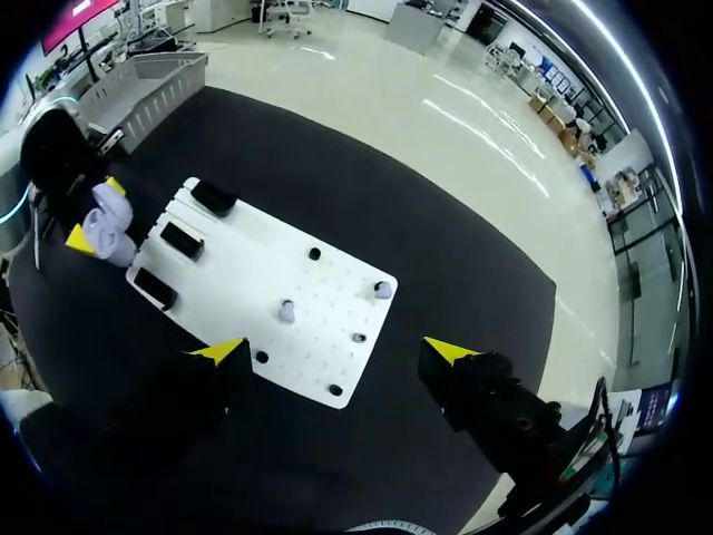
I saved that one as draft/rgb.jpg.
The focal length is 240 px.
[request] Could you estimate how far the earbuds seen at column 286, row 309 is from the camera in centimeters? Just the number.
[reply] 20.3
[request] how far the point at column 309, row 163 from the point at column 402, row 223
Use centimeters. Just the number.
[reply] 15.0
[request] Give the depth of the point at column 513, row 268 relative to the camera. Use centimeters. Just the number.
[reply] 33.4
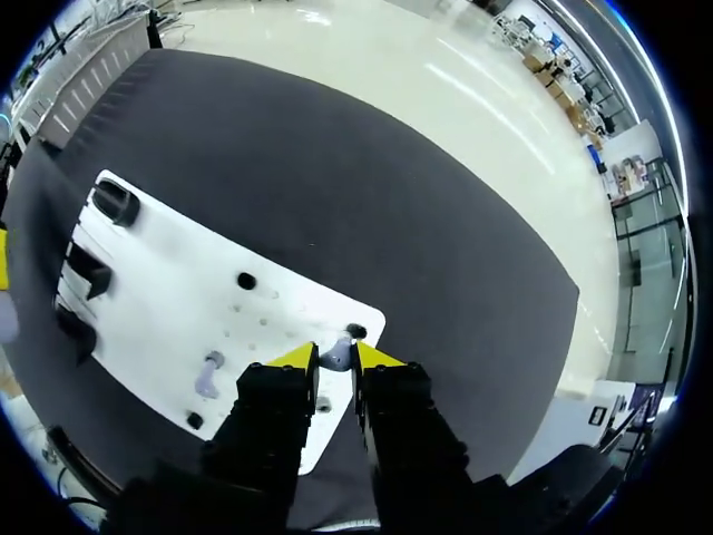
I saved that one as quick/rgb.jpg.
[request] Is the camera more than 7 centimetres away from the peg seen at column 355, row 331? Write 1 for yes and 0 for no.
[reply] 1
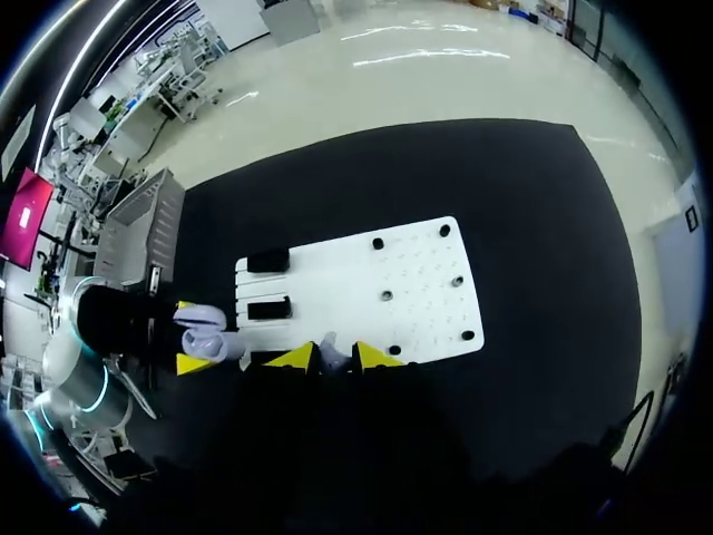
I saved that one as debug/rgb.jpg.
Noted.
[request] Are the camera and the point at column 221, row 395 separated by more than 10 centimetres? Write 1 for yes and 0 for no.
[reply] 1
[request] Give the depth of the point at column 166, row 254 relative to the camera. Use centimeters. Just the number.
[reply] 34.4
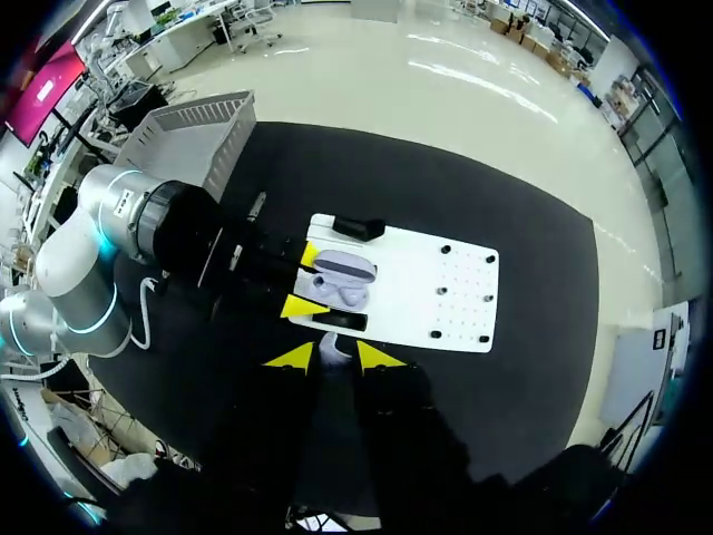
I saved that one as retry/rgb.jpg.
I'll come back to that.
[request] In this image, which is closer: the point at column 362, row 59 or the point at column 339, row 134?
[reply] point at column 339, row 134
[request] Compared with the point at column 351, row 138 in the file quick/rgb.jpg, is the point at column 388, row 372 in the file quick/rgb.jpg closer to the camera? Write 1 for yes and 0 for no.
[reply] 1
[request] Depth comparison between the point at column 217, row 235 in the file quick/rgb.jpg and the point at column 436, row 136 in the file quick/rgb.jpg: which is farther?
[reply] point at column 436, row 136 in the file quick/rgb.jpg
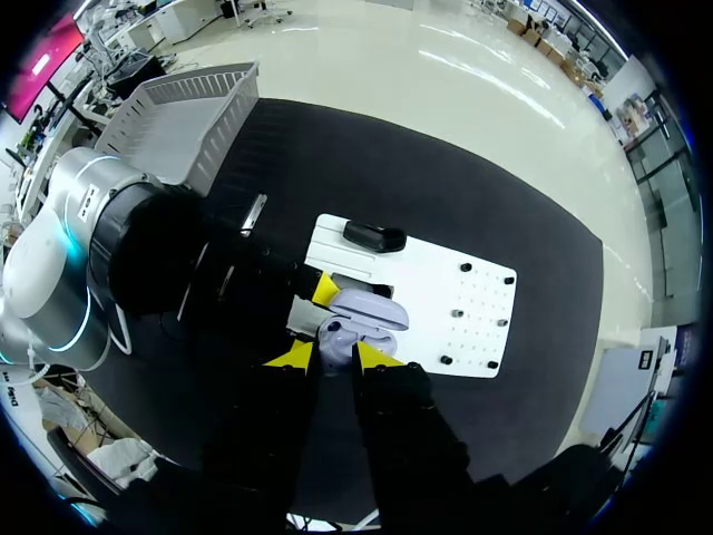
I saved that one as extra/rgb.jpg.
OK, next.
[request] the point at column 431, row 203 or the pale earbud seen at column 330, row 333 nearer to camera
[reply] pale earbud seen at column 330, row 333
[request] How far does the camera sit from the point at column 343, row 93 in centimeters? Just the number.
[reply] 34.4
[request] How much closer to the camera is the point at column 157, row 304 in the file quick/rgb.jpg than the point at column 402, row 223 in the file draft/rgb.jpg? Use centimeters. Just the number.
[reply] 17.1
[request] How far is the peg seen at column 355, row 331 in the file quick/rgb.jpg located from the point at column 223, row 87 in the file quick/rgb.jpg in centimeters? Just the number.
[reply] 26.2
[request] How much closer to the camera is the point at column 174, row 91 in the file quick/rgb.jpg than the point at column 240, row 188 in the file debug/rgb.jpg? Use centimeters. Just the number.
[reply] 20.8
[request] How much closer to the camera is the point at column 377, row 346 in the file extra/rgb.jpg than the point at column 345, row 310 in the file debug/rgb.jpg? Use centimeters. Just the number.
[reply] 12.5
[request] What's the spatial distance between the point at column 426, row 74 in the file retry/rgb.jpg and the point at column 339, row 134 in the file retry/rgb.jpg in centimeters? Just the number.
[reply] 201.2
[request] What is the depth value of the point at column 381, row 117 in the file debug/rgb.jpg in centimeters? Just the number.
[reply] 132.0
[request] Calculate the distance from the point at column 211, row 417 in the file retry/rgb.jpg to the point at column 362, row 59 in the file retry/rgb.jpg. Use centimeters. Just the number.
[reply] 253.8
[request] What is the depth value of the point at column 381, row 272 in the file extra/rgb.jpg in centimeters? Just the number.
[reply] 27.4
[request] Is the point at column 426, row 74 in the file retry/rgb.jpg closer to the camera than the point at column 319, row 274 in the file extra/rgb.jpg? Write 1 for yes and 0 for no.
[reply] 0
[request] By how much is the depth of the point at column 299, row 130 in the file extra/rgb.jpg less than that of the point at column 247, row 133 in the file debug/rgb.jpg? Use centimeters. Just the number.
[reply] 130.8
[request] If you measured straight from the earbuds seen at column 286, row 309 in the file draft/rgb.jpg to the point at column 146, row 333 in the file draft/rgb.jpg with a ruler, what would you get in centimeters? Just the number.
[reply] 17.7
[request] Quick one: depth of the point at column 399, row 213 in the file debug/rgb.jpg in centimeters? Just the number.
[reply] 28.3
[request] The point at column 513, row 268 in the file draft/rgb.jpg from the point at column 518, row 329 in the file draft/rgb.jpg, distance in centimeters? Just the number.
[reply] 10.7
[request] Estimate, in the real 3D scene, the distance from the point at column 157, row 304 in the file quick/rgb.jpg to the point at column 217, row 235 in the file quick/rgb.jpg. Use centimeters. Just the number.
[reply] 7.1
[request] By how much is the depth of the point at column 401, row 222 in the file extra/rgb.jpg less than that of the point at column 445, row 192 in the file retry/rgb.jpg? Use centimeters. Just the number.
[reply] 5.9
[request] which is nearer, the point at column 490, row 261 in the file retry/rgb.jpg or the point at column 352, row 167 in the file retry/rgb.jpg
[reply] point at column 490, row 261 in the file retry/rgb.jpg
